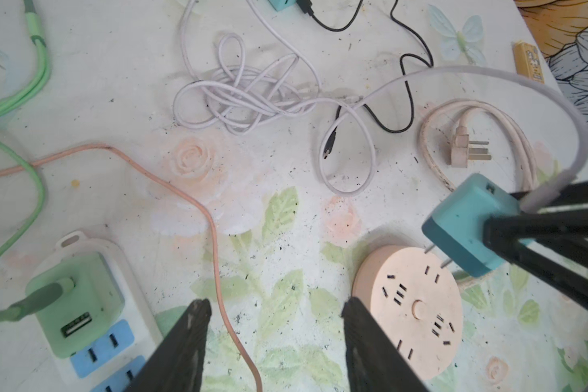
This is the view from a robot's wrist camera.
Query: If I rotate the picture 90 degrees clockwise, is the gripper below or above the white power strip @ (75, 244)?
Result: below
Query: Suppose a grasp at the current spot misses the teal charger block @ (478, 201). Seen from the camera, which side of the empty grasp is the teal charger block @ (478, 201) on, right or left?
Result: right
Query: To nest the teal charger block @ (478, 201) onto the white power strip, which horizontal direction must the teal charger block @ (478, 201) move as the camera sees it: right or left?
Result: left
